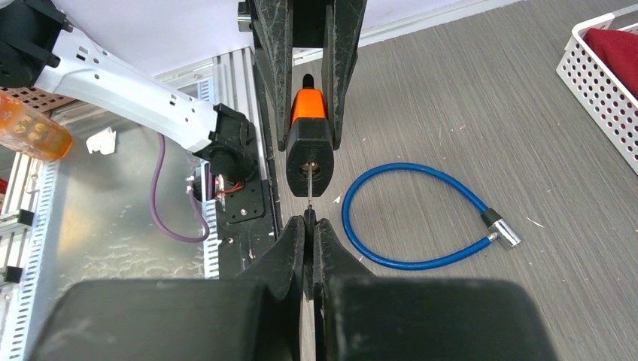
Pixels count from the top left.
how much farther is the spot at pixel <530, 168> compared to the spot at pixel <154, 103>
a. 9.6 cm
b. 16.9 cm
a.

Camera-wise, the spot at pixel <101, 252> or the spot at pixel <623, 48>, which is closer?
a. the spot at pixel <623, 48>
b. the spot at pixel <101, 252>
a.

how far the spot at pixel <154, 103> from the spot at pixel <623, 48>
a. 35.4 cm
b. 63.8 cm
b.

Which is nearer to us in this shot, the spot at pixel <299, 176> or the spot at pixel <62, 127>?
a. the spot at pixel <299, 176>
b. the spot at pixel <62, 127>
a.

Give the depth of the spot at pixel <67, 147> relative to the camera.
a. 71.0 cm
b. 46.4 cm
a.

